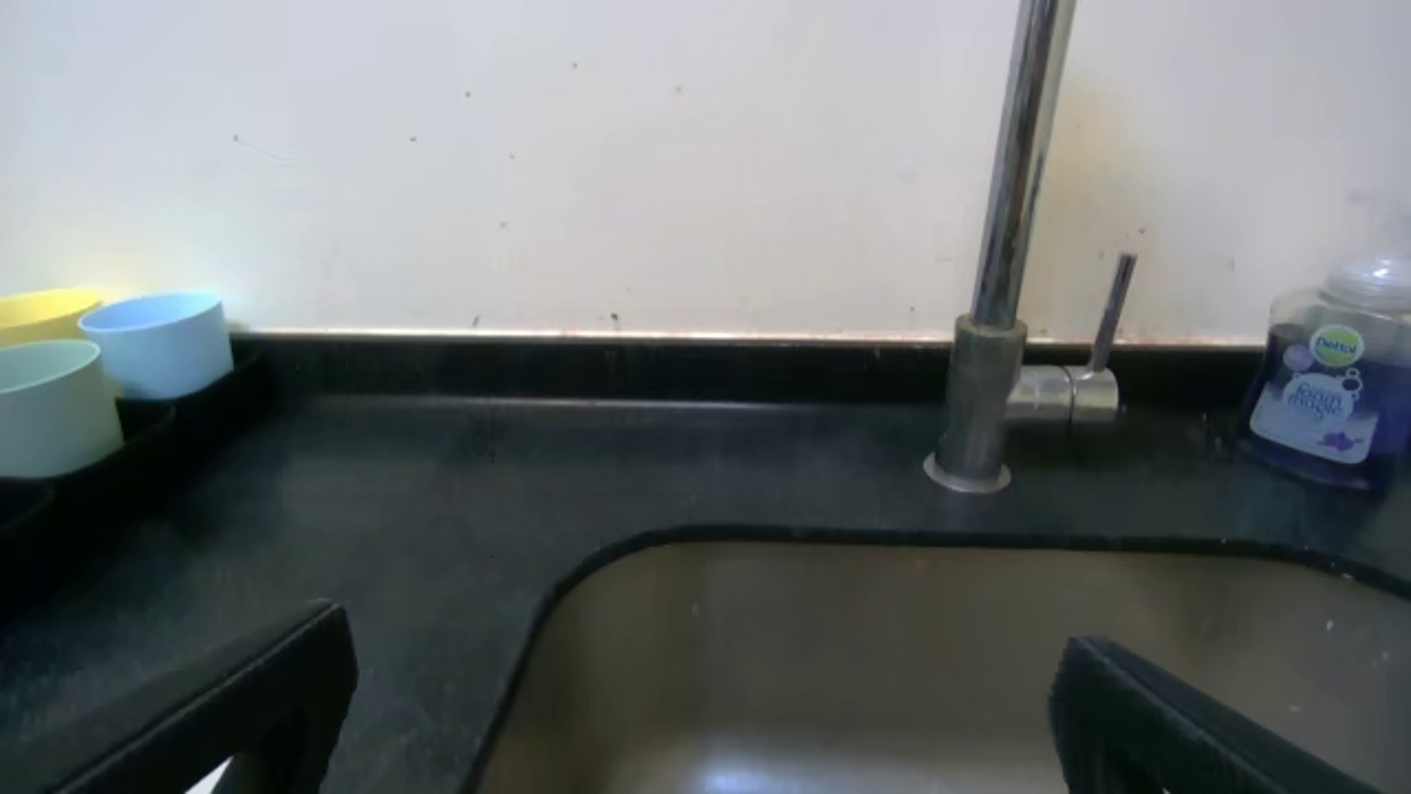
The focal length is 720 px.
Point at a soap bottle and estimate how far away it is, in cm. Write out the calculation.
Pixel: (1326, 420)
Edges: (1325, 283), (1325, 481)
Size in pixels = 481 − 283 = 198 px
Actual size ≈ 11.0 cm
Distance = focal length × actual size ÷ size in pixels = 720 × 11.0 ÷ 198 = 40.0 cm
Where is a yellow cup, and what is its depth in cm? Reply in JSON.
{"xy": [40, 316], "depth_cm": 47.5}
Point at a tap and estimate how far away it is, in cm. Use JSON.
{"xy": [1002, 393], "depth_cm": 38.4}
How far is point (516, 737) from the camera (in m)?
0.275
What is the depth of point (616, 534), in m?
0.372
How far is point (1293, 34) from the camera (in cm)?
40.5
